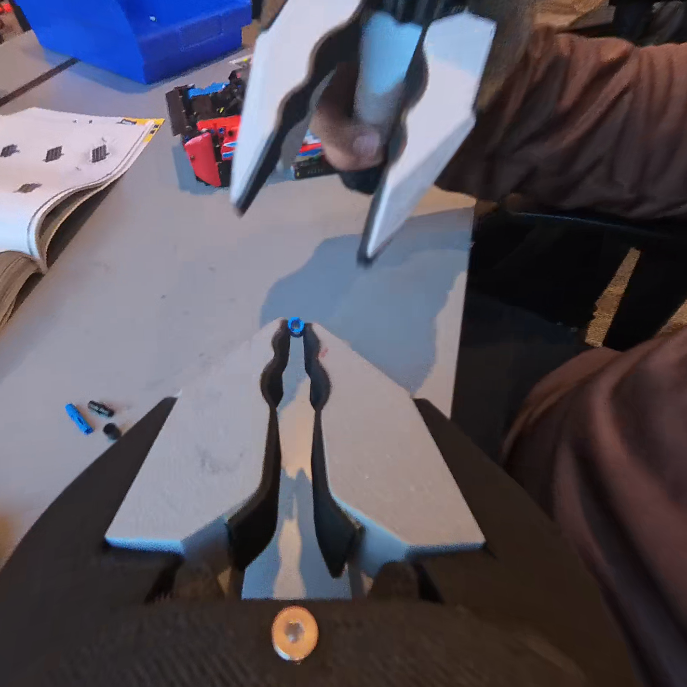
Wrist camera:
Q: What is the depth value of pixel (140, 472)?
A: Roughly 2.8 inches.
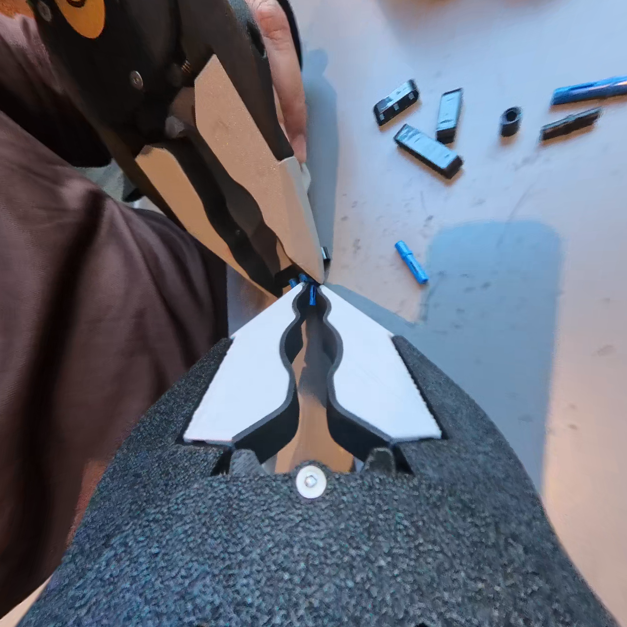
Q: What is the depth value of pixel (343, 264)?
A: Roughly 5.9 inches.
